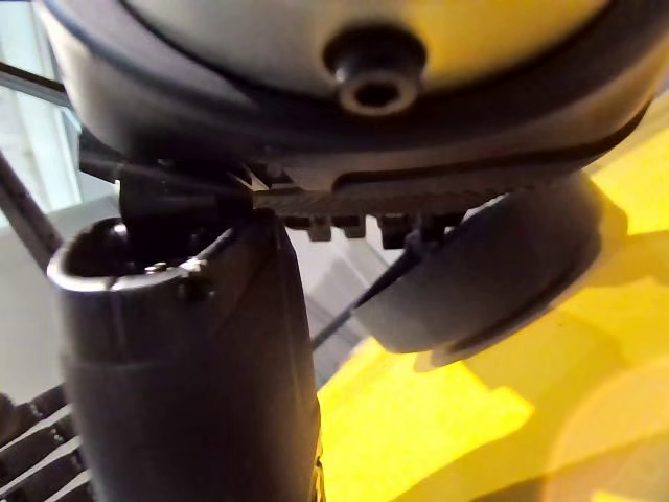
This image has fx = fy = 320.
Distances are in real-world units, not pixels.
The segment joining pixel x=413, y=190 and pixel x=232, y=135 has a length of 0.04 m.
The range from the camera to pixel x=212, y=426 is 0.05 m.
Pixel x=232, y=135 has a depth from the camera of 0.05 m.
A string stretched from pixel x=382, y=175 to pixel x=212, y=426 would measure 0.05 m.
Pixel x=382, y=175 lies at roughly 0.06 m from the camera.
